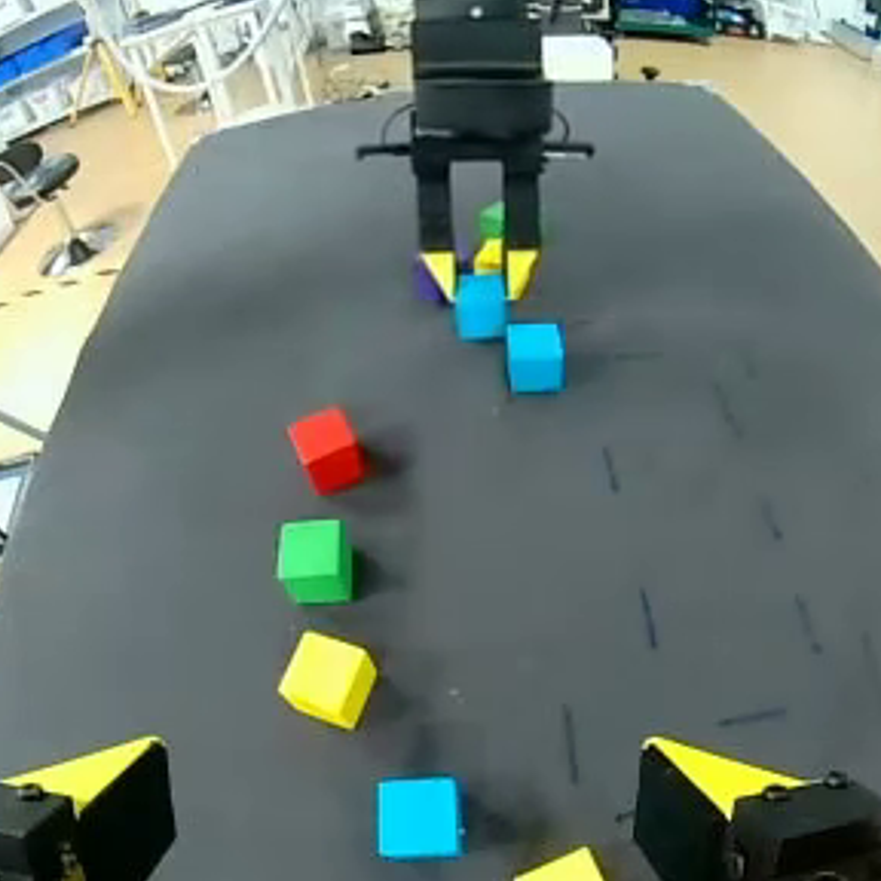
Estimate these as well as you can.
The yellow cube at column 328, row 680 width?
[1] 14.5 centimeters
[2] 3.4 centimeters
[3] 5.5 centimeters
[4] 8.9 centimeters

[2] 3.4 centimeters

Calculate the distance from the blue cube at column 417, row 806 to the red cube at column 322, row 438.
[1] 41.5 centimeters
[2] 19.5 centimeters
[3] 88.6 centimeters
[4] 9.1 centimeters

[2] 19.5 centimeters

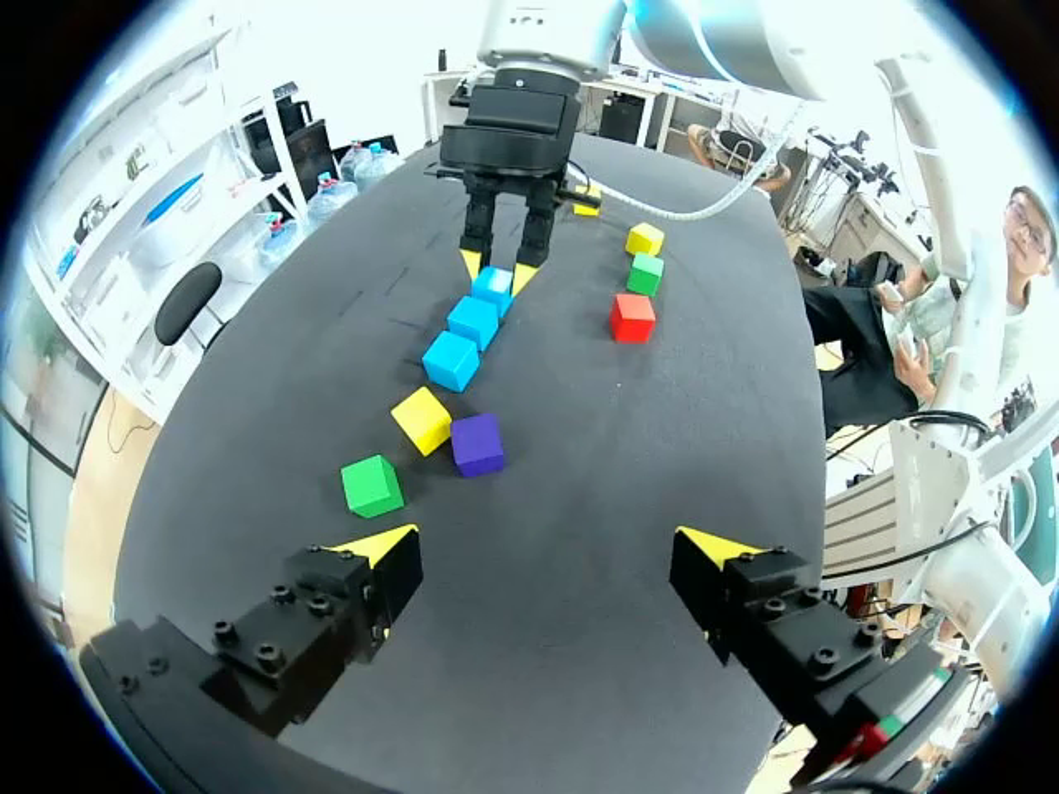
Calculate the distance from the blue cube at column 450, row 363 to the green cube at column 369, row 480.
[1] 3.0 centimeters
[2] 9.9 centimeters
[3] 5.4 centimeters

[2] 9.9 centimeters

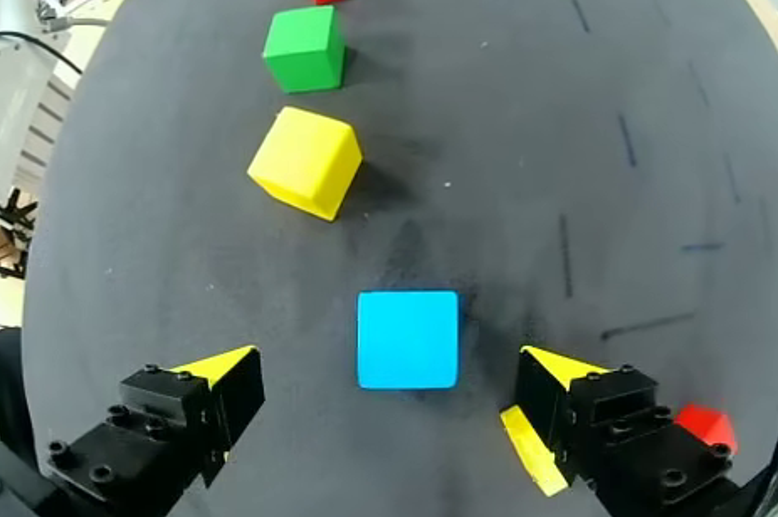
Calculate the distance from the yellow cube at column 308, row 160 to the blue cube at column 409, row 328.
[1] 9.8 centimeters
[2] 6.4 centimeters
[3] 15.1 centimeters
[4] 4.2 centimeters

[2] 6.4 centimeters

